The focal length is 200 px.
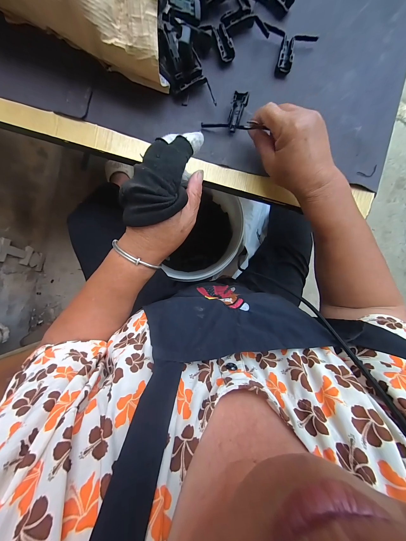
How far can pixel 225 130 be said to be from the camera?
0.921 feet

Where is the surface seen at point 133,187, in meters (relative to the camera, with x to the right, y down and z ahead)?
(-0.066, -0.079, 0.187)

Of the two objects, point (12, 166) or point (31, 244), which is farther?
point (31, 244)

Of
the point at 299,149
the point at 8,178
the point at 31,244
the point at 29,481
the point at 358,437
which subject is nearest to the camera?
the point at 29,481

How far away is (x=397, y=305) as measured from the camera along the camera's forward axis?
25.6 cm

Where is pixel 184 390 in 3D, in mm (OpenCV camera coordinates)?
(-17, 112, 184)

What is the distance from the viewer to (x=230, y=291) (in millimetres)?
342

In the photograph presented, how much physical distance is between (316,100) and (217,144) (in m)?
0.17

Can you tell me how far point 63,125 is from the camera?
0.27 meters

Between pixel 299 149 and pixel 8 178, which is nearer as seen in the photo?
pixel 299 149

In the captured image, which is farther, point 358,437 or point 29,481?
point 358,437

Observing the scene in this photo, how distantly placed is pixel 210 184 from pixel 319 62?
0.24 m

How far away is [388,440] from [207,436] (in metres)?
0.13

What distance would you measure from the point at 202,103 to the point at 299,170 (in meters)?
0.17

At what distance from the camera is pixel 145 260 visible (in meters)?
0.23

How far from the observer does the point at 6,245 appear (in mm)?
583

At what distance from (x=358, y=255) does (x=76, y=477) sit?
1.107 ft

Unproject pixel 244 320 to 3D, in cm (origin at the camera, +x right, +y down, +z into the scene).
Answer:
(5.3, 6.4, 25.3)

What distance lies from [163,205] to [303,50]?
0.33 m

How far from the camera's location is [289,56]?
276 millimetres

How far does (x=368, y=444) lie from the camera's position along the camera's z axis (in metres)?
0.14

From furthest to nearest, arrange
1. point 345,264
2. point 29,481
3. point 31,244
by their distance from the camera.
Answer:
point 31,244 > point 345,264 > point 29,481

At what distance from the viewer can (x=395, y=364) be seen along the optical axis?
0.613 feet
